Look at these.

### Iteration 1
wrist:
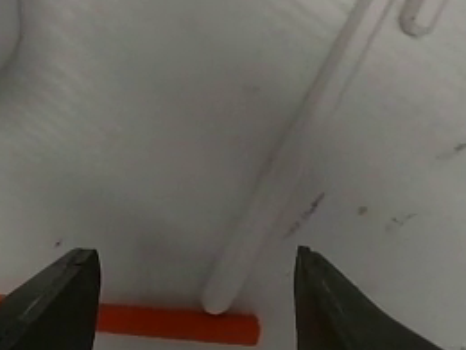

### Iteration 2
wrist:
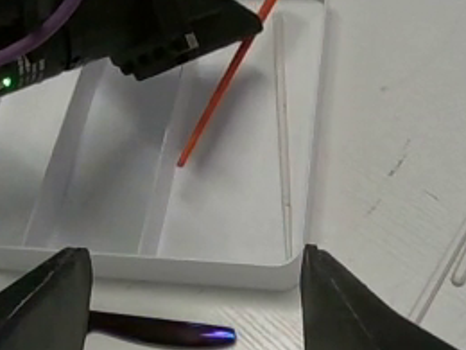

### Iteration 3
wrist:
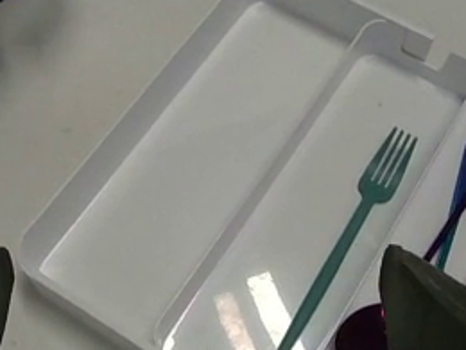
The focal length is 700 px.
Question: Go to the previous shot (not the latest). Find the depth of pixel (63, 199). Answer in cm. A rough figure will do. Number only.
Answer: 51

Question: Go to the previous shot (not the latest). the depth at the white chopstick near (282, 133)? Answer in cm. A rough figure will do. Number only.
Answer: 51

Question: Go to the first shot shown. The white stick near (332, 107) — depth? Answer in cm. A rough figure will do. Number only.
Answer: 18

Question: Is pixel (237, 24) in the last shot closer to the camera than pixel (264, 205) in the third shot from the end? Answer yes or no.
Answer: no

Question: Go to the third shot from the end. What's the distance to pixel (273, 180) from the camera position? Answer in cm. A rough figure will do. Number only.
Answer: 18

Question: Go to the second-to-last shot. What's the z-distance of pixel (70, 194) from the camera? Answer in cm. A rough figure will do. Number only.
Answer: 51

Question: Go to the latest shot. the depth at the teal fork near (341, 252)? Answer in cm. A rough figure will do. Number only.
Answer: 42

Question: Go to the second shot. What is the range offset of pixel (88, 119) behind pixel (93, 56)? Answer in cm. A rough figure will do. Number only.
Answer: 12

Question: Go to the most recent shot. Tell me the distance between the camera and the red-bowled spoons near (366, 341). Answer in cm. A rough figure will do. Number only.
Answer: 38

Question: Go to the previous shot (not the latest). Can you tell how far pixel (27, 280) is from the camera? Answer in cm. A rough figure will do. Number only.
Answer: 12

